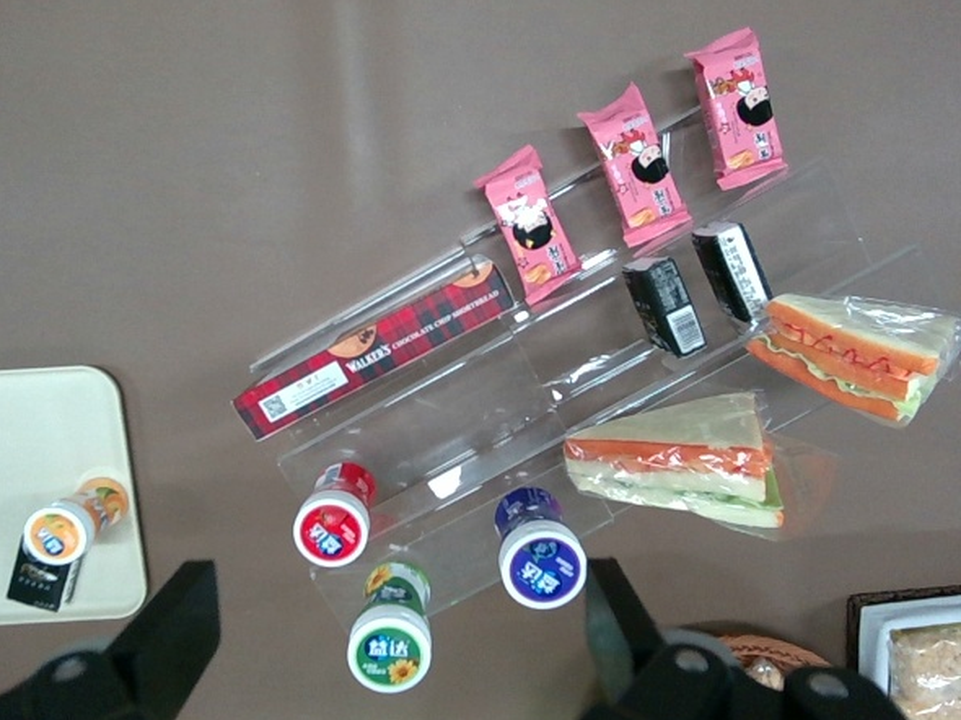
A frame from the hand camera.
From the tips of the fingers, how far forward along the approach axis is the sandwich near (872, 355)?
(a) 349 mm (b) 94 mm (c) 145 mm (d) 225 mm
d
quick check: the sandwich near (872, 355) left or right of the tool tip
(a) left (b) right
b
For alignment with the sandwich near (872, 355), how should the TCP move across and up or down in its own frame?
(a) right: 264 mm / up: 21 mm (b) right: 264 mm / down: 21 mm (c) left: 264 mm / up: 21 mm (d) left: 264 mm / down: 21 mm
a
